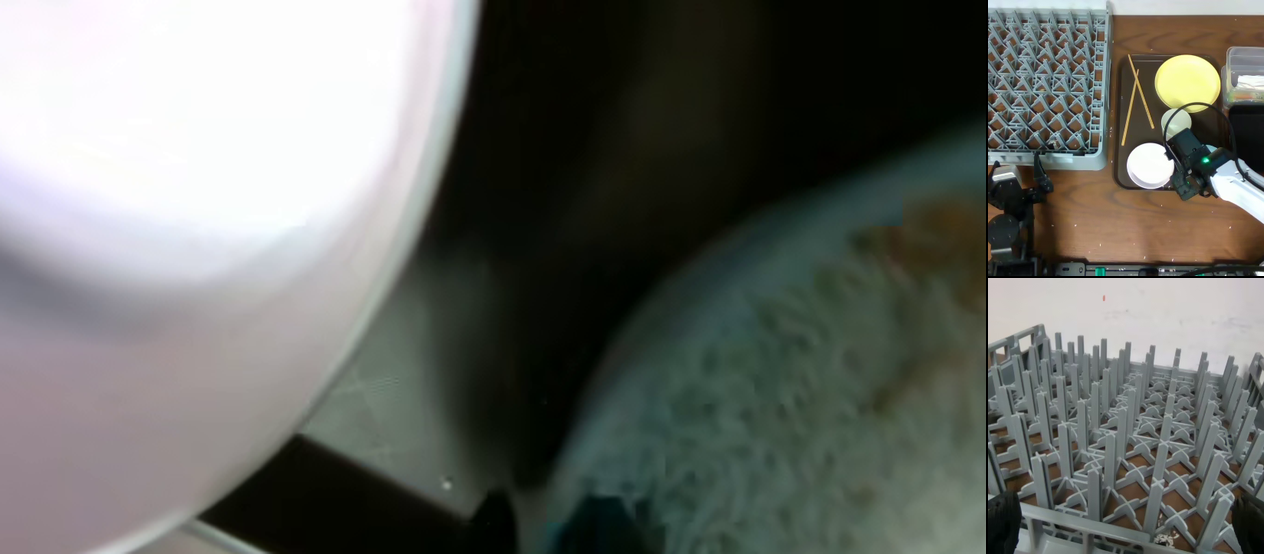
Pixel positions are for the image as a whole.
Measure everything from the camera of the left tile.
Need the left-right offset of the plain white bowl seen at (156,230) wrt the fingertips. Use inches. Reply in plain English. To be in line with the plain white bowl seen at (156,230), the fingertips should slide 2.2 in to the left.
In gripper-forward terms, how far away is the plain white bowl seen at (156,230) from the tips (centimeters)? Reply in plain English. Only counting the approach direction, the plain white bowl seen at (156,230) is forward of the fingertip plane by 1.3 cm.
